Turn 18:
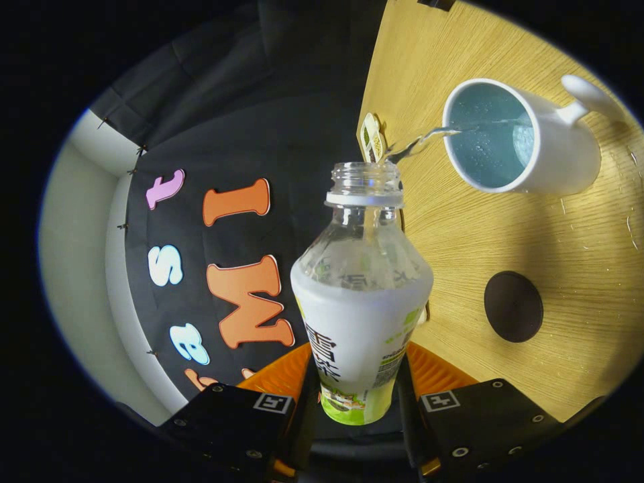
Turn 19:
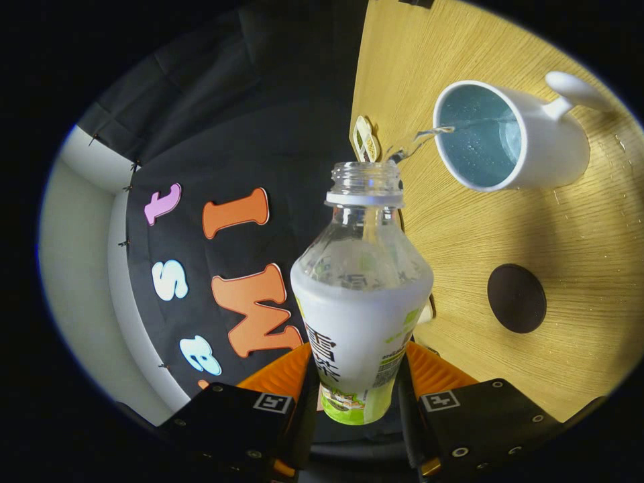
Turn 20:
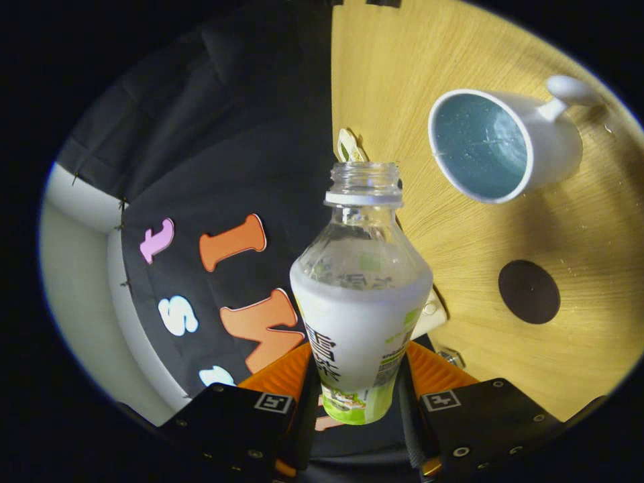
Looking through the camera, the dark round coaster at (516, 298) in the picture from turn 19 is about twenty-one centimetres away.
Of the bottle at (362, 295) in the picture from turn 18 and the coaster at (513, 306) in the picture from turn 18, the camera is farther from the coaster.
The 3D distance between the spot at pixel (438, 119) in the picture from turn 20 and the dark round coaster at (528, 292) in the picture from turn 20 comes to thirty-one centimetres.
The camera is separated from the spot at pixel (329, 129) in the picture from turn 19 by eighty-six centimetres.
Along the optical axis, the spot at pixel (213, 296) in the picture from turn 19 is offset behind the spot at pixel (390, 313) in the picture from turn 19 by seventy centimetres.
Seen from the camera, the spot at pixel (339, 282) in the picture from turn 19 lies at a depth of eight centimetres.
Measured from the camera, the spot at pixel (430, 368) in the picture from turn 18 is nine centimetres away.
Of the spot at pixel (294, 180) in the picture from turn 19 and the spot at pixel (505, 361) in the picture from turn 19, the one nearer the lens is the spot at pixel (505, 361) in the picture from turn 19.
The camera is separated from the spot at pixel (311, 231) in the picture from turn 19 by seventy-eight centimetres.
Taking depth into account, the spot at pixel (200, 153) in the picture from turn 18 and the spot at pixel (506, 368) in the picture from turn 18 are one hundred thirty-seven centimetres apart.
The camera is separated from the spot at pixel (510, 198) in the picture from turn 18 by twenty-one centimetres.
